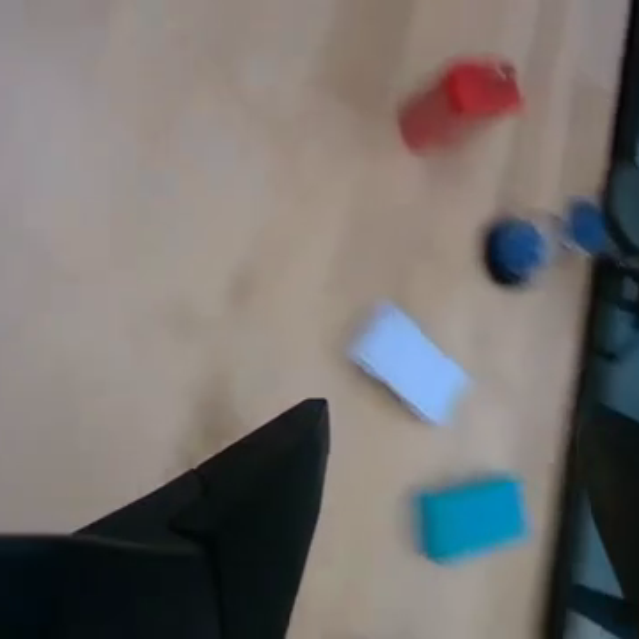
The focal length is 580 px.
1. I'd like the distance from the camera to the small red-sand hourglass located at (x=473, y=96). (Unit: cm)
~30.1cm
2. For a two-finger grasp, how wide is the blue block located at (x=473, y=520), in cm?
~3.8cm
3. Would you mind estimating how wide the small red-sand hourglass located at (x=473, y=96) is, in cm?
~3.6cm
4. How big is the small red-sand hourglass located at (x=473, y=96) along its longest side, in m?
~0.071m
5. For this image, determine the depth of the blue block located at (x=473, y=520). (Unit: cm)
~31.1cm
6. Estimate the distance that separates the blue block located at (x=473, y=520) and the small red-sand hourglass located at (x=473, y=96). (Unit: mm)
~226mm
